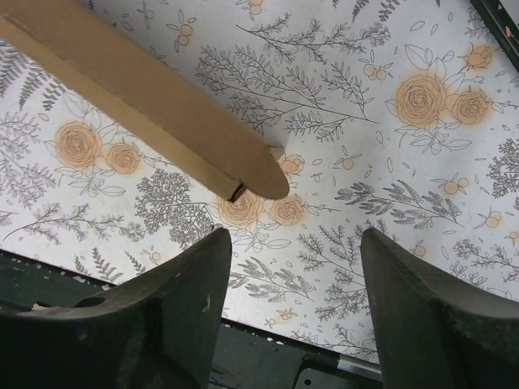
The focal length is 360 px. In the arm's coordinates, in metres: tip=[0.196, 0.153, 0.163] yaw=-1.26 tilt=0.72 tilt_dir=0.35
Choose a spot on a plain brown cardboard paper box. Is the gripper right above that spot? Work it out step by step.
Plain brown cardboard paper box: pixel (35, 15)
Going straight down, the gripper lands at: (305, 183)
Error right in the picture ~ -0.122 m
Error up in the picture ~ 0.098 m
Picture right, in the arm's axes = (cos(yaw), sin(yaw)) = (cos(-1.26), sin(-1.26)) = (0.306, -0.952)
Picture up, in the arm's axes = (-sin(yaw), cos(yaw)) = (0.952, 0.306)
Move = error right * picture right + error up * picture up = -0.122 * (0.306, -0.952) + 0.098 * (0.952, 0.306) = (0.056, 0.146) m
New position = tip + move = (0.196, 0.153) + (0.056, 0.146) = (0.252, 0.299) m
Distance to move = sqrt(0.056**2 + 0.146**2) = 0.156 m
Lined up (within 0.02 m)? 0.156 >= 0.02, so no
